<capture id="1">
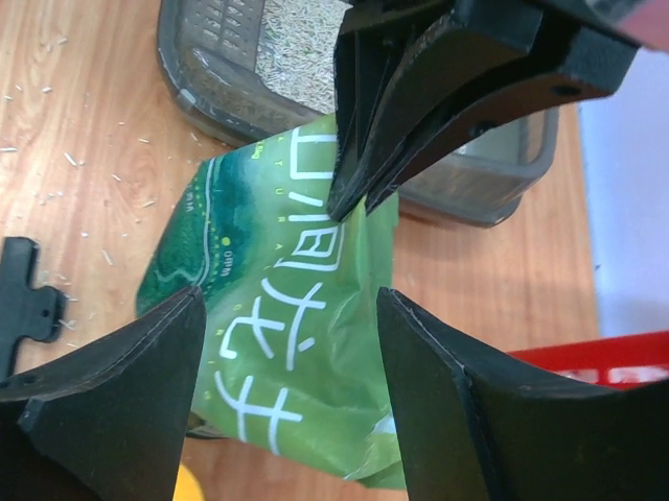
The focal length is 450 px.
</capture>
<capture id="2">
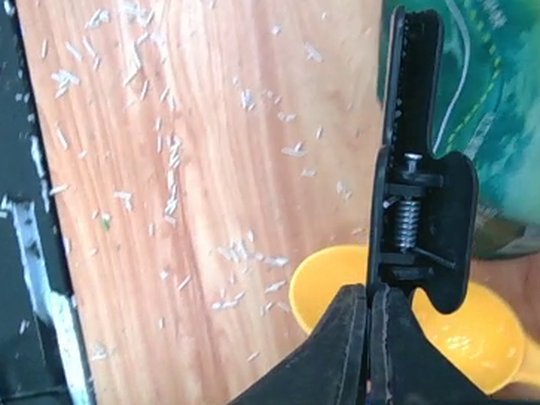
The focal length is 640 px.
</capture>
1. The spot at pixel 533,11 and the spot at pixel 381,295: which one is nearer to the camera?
The spot at pixel 381,295
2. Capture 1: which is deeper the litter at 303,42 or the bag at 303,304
The litter
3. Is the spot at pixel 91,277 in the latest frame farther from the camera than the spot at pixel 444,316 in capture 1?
Nope
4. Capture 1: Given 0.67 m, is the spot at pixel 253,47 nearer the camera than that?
Yep
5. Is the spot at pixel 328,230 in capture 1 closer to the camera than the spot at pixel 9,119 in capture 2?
Yep
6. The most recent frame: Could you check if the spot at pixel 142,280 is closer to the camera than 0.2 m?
Nope
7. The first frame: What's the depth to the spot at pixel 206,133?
Approx. 0.338 m
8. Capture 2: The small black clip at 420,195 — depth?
Approx. 0.144 m
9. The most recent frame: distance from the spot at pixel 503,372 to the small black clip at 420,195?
Approx. 0.200 m
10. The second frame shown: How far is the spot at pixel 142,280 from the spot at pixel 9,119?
Approx. 0.111 m
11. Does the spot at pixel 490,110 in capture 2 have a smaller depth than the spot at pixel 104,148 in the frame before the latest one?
Yep
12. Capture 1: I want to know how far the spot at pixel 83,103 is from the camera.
Approx. 0.328 m
